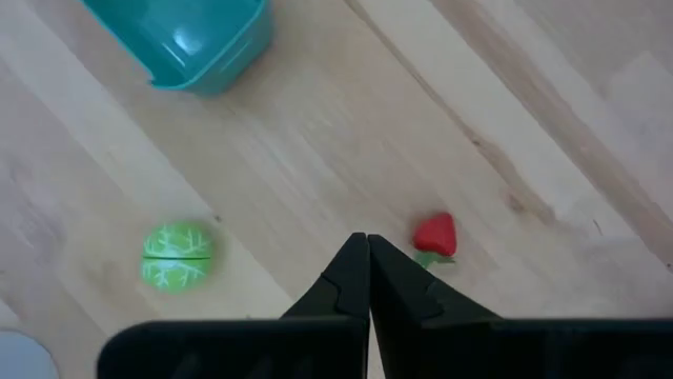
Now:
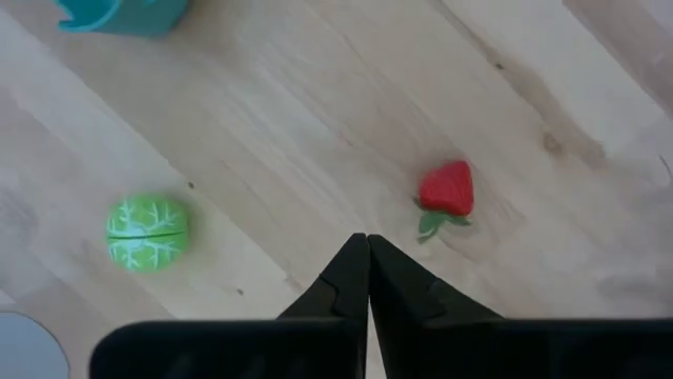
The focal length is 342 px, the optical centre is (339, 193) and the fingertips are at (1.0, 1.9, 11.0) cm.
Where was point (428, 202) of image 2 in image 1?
[422, 244]
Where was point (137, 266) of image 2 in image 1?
[166, 285]
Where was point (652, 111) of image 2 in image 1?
[585, 185]
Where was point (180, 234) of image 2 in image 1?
[207, 259]
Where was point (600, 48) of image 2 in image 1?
[548, 137]
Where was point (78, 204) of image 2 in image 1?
[109, 228]
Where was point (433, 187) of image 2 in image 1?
[426, 232]
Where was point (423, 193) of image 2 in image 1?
[417, 236]
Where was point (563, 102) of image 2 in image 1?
[522, 173]
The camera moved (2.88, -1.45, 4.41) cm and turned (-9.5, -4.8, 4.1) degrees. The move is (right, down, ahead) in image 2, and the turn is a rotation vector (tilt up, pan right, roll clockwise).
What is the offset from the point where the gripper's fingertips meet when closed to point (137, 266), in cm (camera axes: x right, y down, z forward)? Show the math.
In image 1: (166, 285)
Lens distortion: small
With the camera's turn undone = (166, 285) rotated by (9.5, 4.8, -4.1) degrees = (210, 234)
Disparity in x = 210 - 137 = 73 px
Pixels from centre = 210 - 339 = -129 px
Depth = (focal length * move right - pixels from centre * move ahead) / disparity = (342 * 2.88 - (-129) * 4.41) / 73 = (984.96 - (-568.89)) / 73 = 1553.85 / 73 = 21.3 cm
Right of the camera: about -12.8 cm
Down from the camera: about 4.6 cm
Offset = (right, down, depth) - fingertips = (-12.8, 4.6, 21.3) - (1.0, 1.9, 11.0) = (-13.8, 2.7, 10.3) cm
Would the fingertips close on that exact spot? no
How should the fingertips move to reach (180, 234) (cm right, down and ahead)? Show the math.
In image 1: (207, 259)
Lens distortion: small
With the camera's turn undone = (207, 259) rotated by (9.5, 4.8, -4.1) degrees = (244, 208)
Disparity in x = 244 - 180 = 64 px
Pixels from centre = 244 - 339 = -95 px
Depth = (focal length * move right - pixels from centre * move ahead) / disparity = (342 * 2.88 - (-95) * 4.41) / 64 = (984.96 - (-418.95)) / 64 = 1403.91 / 64 = 21.9 cm
Right of the camera = (x - centre x) * depth / focal length = (180 - 339) * 21.9 / 342 = -10.2 cm
Down from the camera = (y - centre y) * depth / focal length = (234 - 193) * 21.9 / 342 = 2.6 cm
Offset = (right, down, depth) - fingertips = (-10.2, 2.6, 21.9) - (1.0, 1.9, 11.0) = (-11.2, 0.7, 10.9) cm
Would the fingertips close on that exact spot? no
